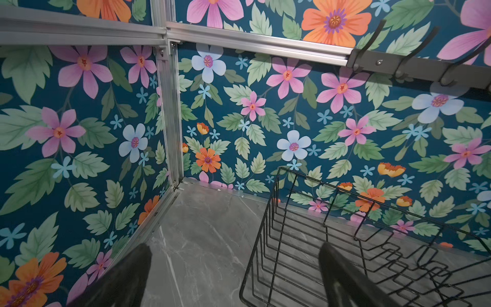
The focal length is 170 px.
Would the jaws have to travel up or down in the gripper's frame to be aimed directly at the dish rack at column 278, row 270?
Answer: down
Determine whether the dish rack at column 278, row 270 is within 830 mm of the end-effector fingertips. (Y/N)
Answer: Y
